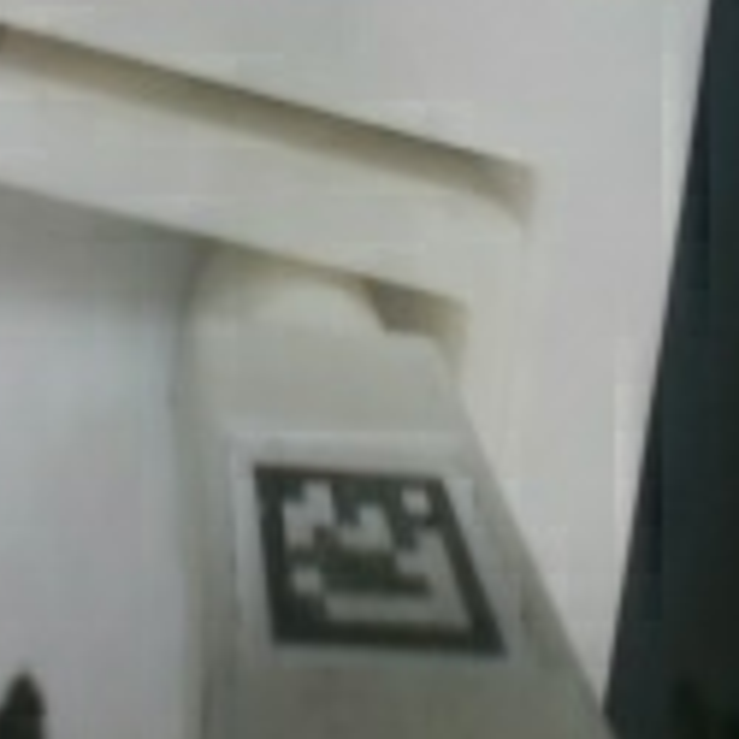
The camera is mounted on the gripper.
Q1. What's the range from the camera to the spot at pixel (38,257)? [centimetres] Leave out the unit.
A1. 13.2

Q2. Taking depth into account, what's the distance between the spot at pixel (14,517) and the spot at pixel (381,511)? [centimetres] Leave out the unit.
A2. 7.9

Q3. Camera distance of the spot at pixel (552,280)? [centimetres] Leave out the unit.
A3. 12.0

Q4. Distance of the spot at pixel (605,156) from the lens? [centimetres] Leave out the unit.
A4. 11.8

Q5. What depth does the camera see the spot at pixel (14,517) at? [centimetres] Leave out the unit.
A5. 13.9

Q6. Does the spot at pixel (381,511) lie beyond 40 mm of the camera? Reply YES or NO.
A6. YES

